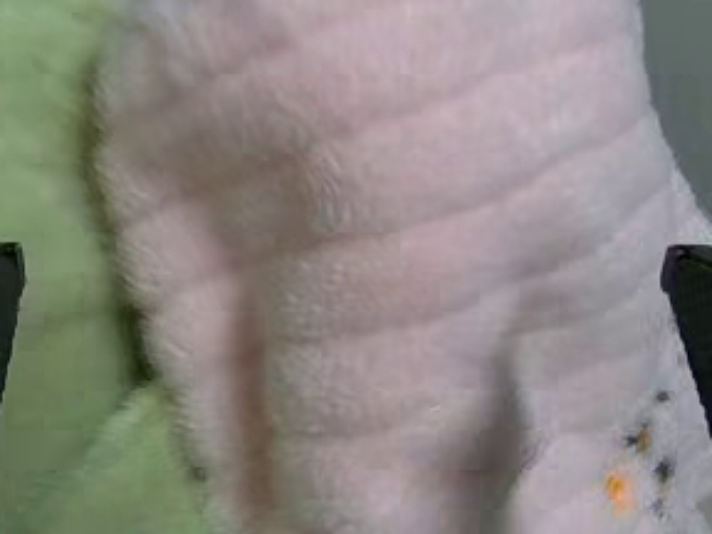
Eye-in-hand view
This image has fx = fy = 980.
Q1. camera to the surface at <676, 307> distance pls
[A] 6.0 centimetres [B] 3.3 centimetres [C] 1.8 centimetres [D] 10.9 centimetres
A1. D

Q2. Is the gap between the camera and the surface at <307, 433> smaller than 6 centimetres?
[A] Yes [B] No
A2. B

Q3. So how far is the surface at <152, 278> from the surface at <379, 409>?
[A] 3.7 centimetres [B] 12.4 centimetres [C] 6.8 centimetres [D] 2.0 centimetres
A3. A

Q4. The surface at <152, 278> — depth?
[A] 13.6 centimetres [B] 9.0 centimetres
A4. A

Q5. So how far is the surface at <305, 310> from the surface at <394, 196>?
[A] 3.1 centimetres [B] 5.0 centimetres [C] 1.9 centimetres [D] 8.2 centimetres
A5. C

Q6. How much distance lies between the surface at <206, 30> and the surface at <307, 433>, point to point?
[A] 7.9 centimetres [B] 3.4 centimetres [C] 5.2 centimetres
A6. C

Q7. In this photo, does the surface at <379, 409> lie less than 30 centimetres from the point the shot was taken from?
[A] Yes [B] No
A7. A

